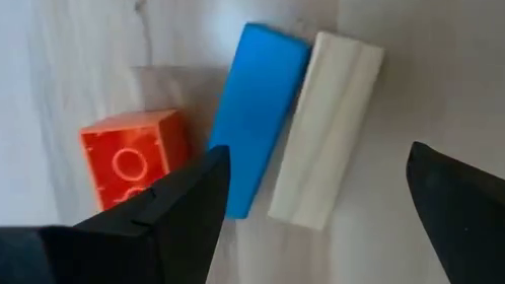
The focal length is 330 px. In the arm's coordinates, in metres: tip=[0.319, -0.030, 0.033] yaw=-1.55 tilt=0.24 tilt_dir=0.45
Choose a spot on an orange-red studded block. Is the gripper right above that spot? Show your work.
Orange-red studded block: at (136, 143)
Going straight down, the gripper lands at: (318, 142)
Error right in the image ≈ -0.068 m
Error up in the image ≈ 0.003 m
Image right, in the arm's axes = (cos(yaw), sin(yaw)) = (cos(-1.55), sin(-1.55)) = (0.021, -1.000)
Image up, in the arm's axes = (-sin(yaw), cos(yaw)) = (1.000, 0.021)
Move = error right × image right + error up × image up = -0.068 × (0.021, -1.000) + 0.003 × (1.000, 0.021) = (0.002, 0.068) m
New position = tip + move = (0.319, -0.030) + (0.002, 0.068) = (0.321, 0.038) m
Length of the move = √(0.002² + 0.068²) = 0.068 m
Lined up (within 0.02 m)? 0.068 ≥ 0.02, so no
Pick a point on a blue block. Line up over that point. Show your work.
Blue block: at (271, 56)
Going straight down, the gripper lands at: (318, 142)
Error right in the image ≈ -0.017 m
Error up in the image ≈ 0.035 m
Image right, in the arm's axes = (cos(yaw), sin(yaw)) = (cos(-1.55), sin(-1.55)) = (0.021, -1.000)
Image up, in the arm's axes = (-sin(yaw), cos(yaw)) = (1.000, 0.021)
Move = error right × image right + error up × image up = -0.017 × (0.021, -1.000) + 0.035 × (1.000, 0.021) = (0.035, 0.018) m
New position = tip + move = (0.319, -0.030) + (0.035, 0.018) = (0.354, -0.012) m
Length of the move = √(0.035² + 0.018²) = 0.039 m
Lined up to begin with (within 0.02 m)? 0.039 ≥ 0.02, so no
